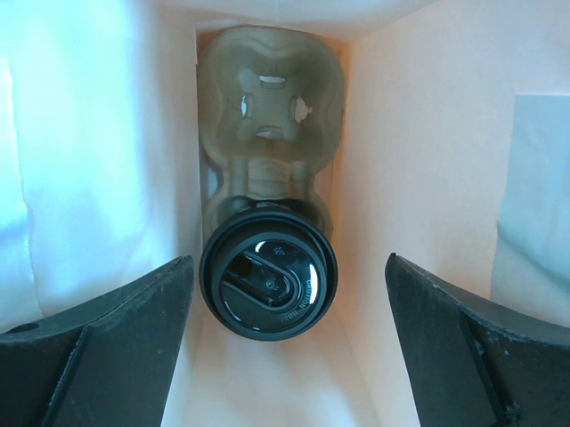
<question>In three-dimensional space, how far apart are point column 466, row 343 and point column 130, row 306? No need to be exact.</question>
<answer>approx. 8 cm</answer>
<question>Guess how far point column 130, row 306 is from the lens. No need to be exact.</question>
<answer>approx. 9 cm</answer>
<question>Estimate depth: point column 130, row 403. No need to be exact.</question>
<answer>approx. 9 cm</answer>
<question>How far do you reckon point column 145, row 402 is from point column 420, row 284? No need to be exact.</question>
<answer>approx. 9 cm</answer>
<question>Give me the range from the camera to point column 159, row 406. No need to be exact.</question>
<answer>approx. 11 cm</answer>
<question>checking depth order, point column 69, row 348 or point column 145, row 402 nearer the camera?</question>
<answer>point column 69, row 348</answer>
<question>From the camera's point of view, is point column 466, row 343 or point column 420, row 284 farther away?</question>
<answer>point column 420, row 284</answer>
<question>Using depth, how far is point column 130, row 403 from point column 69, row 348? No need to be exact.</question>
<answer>approx. 3 cm</answer>
